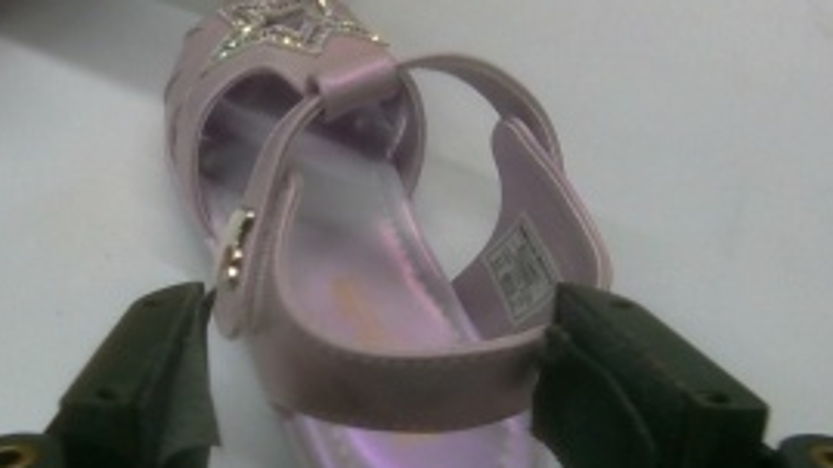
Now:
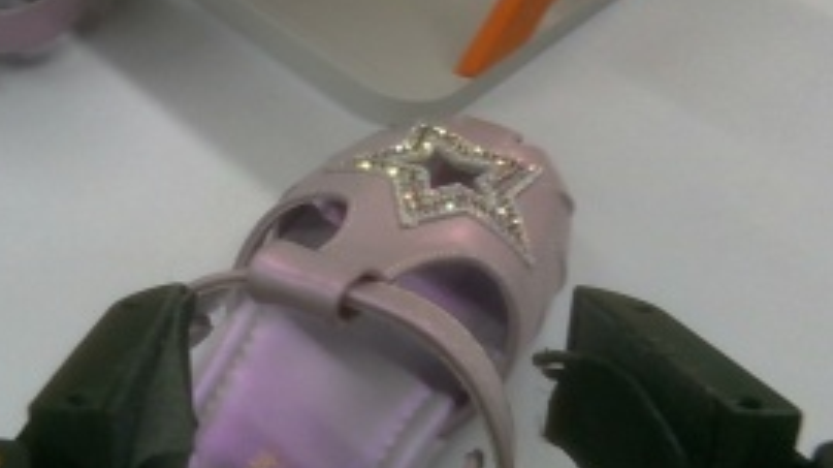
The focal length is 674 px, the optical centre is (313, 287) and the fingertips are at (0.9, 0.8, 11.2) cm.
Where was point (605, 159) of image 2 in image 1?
[471, 10]
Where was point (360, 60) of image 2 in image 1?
out of view
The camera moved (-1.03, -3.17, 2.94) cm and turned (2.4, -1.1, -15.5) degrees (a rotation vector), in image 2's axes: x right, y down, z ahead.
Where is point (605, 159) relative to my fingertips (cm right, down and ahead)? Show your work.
Same point in image 1: (471, 10)
Lens distortion: small
Without the rotation = (471, 10) rotated by (-2.4, 1.1, 15.5) degrees = (546, 94)
Shift in y = 94 − 159 = -65 px
Pixels from centre = 94 − 287 = -193 px
Depth = (focal length × move down − pixels from centre × move ahead) ÷ shift = (674 × (-3.17) − (-193) × 2.94) ÷ (-65) = (-2136.58 − (-567.42)) ÷ (-65) = -1569.16 ÷ (-65) = 24.1 cm
Right of the camera = (x − centre x) × depth ÷ focal length = (605 − 313) × 24.1 ÷ 674 = 10.4 cm
Down from the camera = (y − centre y) × depth ÷ focal length = (159 − 287) × 24.1 ÷ 674 = -4.6 cm
Offset = (right, down, depth) − fingertips = (10.4, -4.6, 24.1) − (0.9, 0.8, 11.2) = (9.5, -5.4, 12.9) cm
Is that point where the fingertips would close? no
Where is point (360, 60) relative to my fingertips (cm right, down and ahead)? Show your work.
Same point in image 1: out of view, so can't triangulate
Depth ≈ 23.3 cm
Right of the camera = (x − centre x) × depth ÷ focal length = (360 − 313) × 23.3 ÷ 674 = 1.6 cm
Down from the camera = (y − centre y) × depth ÷ focal length = (60 − 287) × 23.3 ÷ 674 = -7.8 cm
Offset = (right, down, depth) − fingertips = (1.6, -7.8, 23.3) − (0.9, 0.8, 11.2) = (0.7, -8.6, 12.1) cm
Is that point where the fingertips would close? no
